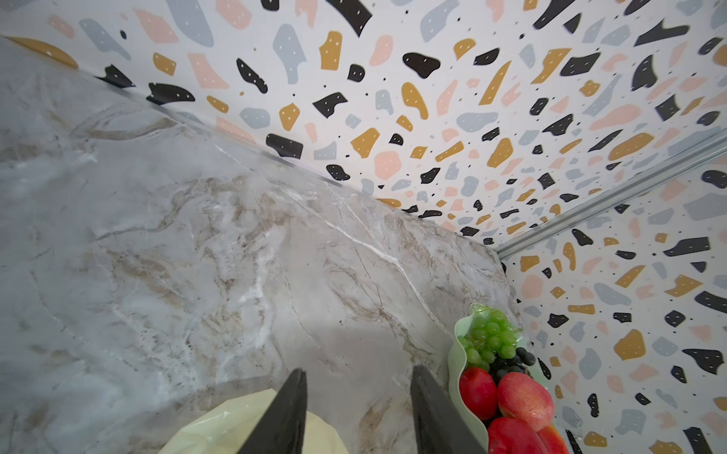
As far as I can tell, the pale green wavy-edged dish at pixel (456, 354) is 14.0 inches from the camera.
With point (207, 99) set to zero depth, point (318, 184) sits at 3.4 inches.
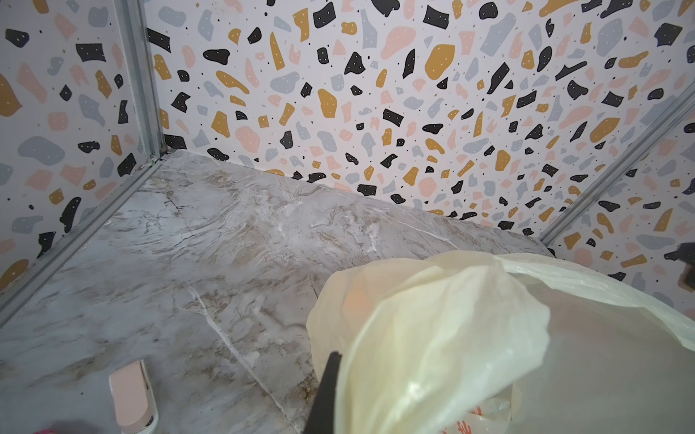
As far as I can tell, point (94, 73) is 15.3 inches from the camera.
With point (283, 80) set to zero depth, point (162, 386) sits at -10.0 inches.
